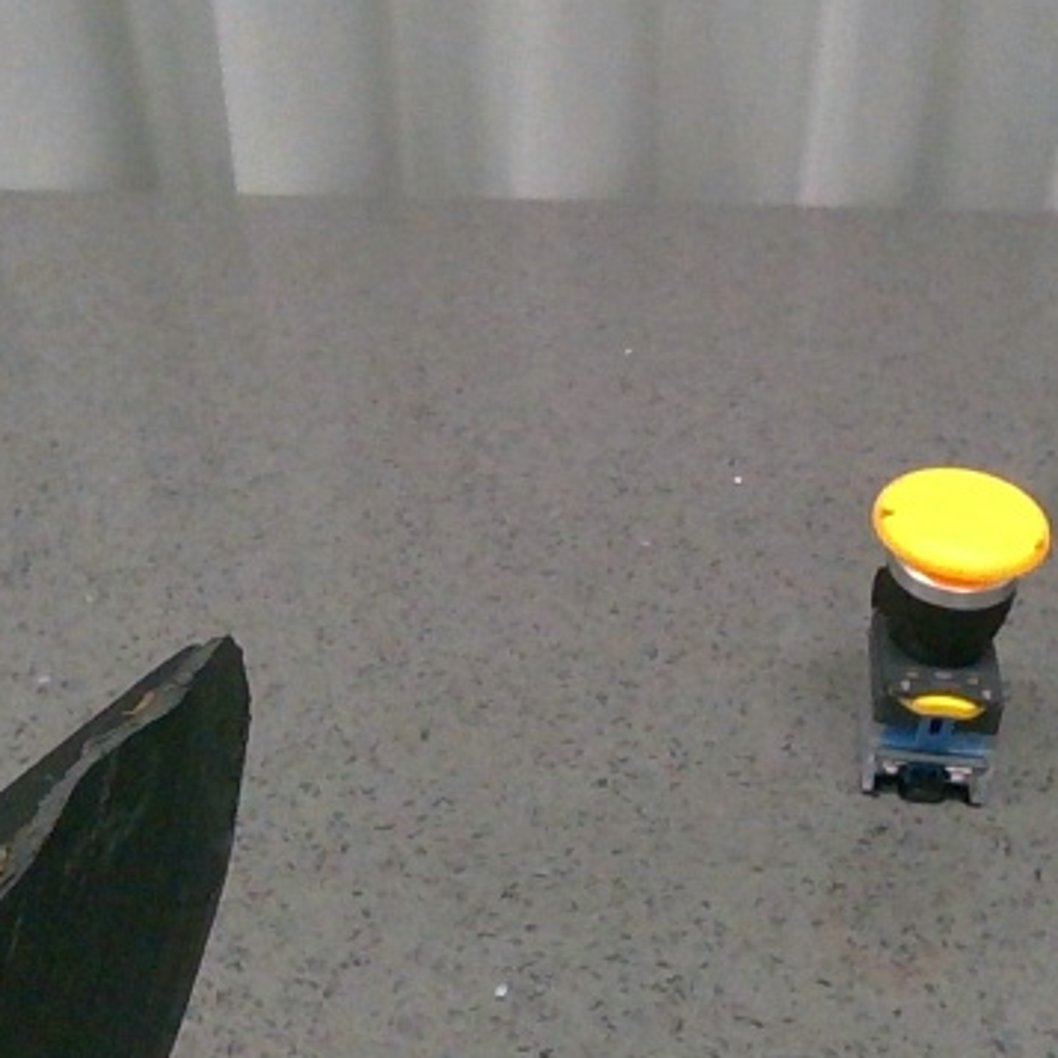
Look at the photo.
Would the yellow cap @ 958,526 make it through a 9 cm-wide passage?
Answer:
Yep.
